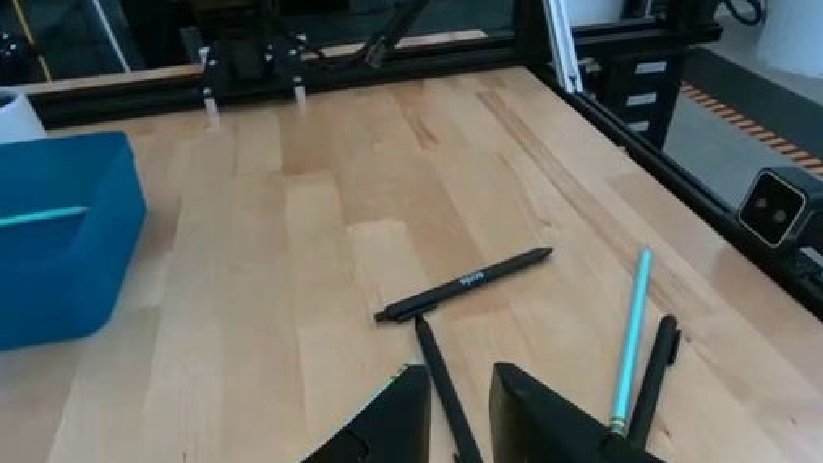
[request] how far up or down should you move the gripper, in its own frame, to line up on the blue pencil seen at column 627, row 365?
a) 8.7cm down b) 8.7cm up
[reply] a
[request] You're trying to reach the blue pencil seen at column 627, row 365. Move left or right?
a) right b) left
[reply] a
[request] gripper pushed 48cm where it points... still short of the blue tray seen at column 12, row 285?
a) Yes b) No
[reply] b
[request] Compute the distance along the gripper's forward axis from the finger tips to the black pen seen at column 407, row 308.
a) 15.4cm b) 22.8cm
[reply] b
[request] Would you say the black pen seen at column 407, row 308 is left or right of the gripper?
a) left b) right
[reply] a
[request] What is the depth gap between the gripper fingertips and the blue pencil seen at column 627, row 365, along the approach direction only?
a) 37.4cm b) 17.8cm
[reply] b
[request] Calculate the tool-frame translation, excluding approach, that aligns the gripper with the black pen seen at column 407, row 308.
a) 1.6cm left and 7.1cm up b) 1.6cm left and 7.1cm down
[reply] b
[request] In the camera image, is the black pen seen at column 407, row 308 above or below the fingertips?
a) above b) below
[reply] a
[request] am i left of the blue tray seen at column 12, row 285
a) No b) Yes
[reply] a
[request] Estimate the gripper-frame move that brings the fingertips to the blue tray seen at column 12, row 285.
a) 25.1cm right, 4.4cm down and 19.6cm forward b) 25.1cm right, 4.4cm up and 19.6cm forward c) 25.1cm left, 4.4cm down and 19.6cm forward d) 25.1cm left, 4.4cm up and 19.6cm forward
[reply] c
